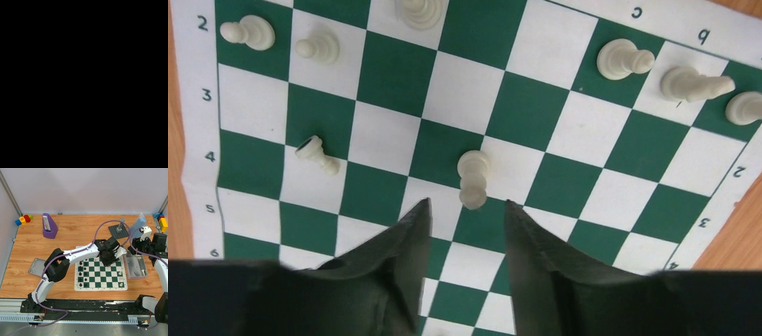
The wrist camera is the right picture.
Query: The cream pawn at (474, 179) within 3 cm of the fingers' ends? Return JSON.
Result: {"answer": true}
